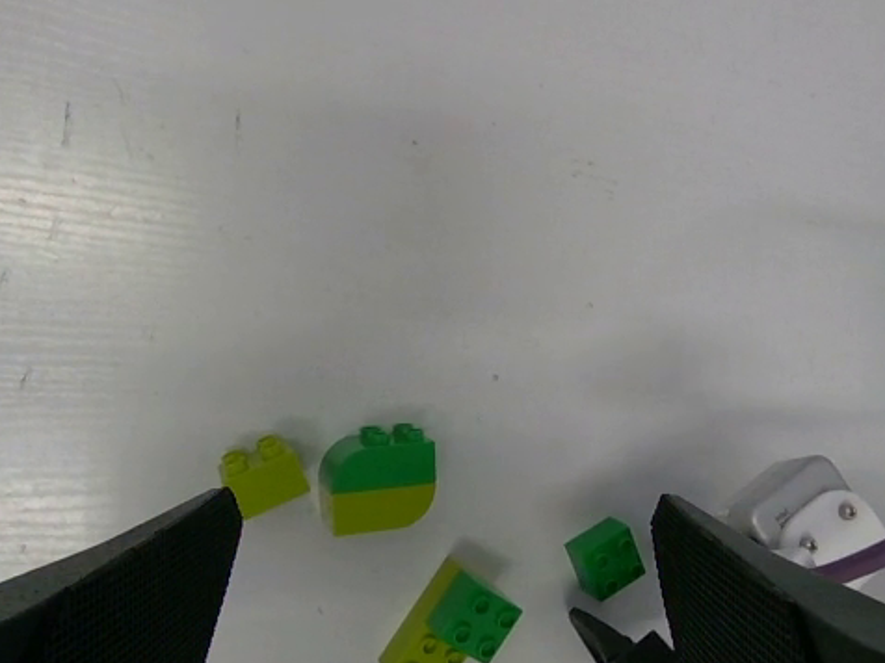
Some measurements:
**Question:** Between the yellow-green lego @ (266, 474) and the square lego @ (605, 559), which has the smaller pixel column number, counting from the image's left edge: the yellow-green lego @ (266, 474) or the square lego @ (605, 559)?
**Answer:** The yellow-green lego

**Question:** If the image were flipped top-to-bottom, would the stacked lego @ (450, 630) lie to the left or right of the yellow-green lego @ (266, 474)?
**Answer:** Right

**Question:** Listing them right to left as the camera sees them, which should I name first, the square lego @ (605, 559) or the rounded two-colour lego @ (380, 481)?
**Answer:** The square lego

